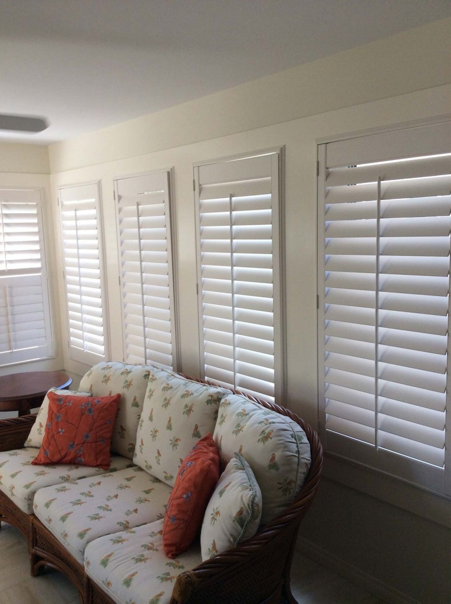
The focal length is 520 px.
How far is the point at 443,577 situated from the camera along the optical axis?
209cm

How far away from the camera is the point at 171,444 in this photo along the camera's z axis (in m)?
2.50

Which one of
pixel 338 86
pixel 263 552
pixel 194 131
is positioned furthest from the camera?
pixel 194 131

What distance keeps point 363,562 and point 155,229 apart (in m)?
2.22

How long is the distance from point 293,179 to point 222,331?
959mm

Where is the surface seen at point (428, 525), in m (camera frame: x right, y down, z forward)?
(0.83, 0.91, 2.12)

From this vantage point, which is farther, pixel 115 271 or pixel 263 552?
pixel 115 271

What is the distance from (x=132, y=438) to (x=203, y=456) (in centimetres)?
83

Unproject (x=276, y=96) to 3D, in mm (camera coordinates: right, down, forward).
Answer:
(246, -996, 2512)

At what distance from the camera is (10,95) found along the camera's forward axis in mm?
2768

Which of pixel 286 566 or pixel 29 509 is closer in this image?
pixel 286 566

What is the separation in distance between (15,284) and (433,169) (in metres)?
3.47

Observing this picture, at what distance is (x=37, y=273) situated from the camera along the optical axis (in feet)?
14.6

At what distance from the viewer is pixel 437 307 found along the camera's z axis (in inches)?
77.2

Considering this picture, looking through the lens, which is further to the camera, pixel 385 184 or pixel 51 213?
pixel 51 213

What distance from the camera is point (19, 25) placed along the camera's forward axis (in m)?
1.85

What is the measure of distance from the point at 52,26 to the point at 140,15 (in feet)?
1.12

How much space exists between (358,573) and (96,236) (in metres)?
2.84

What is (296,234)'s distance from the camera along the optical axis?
8.18ft

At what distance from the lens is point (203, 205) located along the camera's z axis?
2971mm

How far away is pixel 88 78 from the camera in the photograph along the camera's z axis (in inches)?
97.3

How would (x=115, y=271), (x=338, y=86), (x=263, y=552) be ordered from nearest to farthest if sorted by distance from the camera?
(x=263, y=552)
(x=338, y=86)
(x=115, y=271)

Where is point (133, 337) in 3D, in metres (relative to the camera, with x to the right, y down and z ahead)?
(-0.66, 0.26, 3.73)
